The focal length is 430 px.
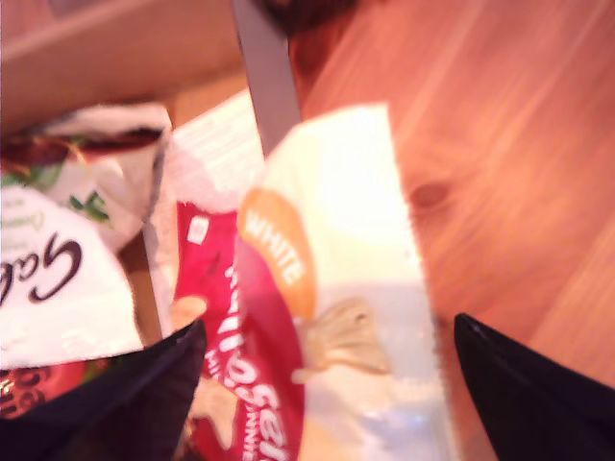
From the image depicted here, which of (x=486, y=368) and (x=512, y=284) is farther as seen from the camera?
(x=512, y=284)

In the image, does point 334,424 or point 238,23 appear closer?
point 334,424

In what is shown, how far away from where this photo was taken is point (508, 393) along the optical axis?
101mm

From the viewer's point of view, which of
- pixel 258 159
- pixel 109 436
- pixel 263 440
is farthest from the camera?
pixel 258 159

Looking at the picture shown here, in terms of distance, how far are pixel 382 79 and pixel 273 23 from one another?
5.6cm

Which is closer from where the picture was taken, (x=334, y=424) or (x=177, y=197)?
(x=334, y=424)

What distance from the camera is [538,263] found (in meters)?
0.176

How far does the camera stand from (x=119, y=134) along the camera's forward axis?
0.737ft

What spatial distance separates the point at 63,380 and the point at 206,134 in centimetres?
13.6

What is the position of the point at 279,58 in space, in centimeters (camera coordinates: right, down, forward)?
(-1.5, -7.8, 19.1)

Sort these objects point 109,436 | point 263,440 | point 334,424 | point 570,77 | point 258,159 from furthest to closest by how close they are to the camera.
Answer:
point 258,159 → point 570,77 → point 263,440 → point 334,424 → point 109,436

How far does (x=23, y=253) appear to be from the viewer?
0.189 m

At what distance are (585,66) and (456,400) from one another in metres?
0.145

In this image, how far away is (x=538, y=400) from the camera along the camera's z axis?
0.090 m

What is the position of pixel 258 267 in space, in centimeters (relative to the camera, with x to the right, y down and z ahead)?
(-1.6, 0.9, 12.5)

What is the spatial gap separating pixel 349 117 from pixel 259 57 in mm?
77

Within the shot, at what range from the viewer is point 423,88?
0.194 metres

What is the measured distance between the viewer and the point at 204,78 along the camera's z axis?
22.6 cm

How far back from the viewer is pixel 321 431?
11.0 centimetres

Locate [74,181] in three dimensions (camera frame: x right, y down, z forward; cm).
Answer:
(-11.2, -2.5, 20.4)

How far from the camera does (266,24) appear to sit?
186 millimetres

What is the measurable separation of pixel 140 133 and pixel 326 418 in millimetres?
177

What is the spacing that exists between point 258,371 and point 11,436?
74 mm
